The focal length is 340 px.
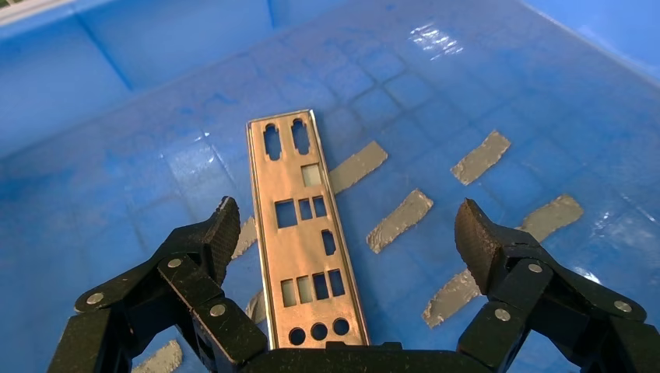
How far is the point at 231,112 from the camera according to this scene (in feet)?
0.880

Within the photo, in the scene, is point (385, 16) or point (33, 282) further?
point (385, 16)

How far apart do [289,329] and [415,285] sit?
0.078 m

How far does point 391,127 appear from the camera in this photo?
0.828 feet

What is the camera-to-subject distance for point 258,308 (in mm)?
203

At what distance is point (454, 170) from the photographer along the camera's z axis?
0.767 feet

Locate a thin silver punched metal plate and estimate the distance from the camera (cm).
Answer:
[305,233], 21.4 cm

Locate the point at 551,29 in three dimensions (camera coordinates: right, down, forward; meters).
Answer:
(0.190, -0.139, 0.289)

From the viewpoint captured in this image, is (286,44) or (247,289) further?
(286,44)

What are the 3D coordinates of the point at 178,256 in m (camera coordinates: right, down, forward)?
(-0.050, 0.021, 0.110)

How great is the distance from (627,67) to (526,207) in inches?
6.28

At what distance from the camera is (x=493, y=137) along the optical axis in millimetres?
244

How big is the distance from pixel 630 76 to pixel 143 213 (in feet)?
1.243

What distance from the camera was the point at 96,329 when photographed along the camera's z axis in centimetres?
8.1

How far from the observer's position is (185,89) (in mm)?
281

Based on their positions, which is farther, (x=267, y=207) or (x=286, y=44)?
(x=286, y=44)

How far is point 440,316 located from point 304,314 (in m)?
0.078

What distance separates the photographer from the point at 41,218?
0.233 m
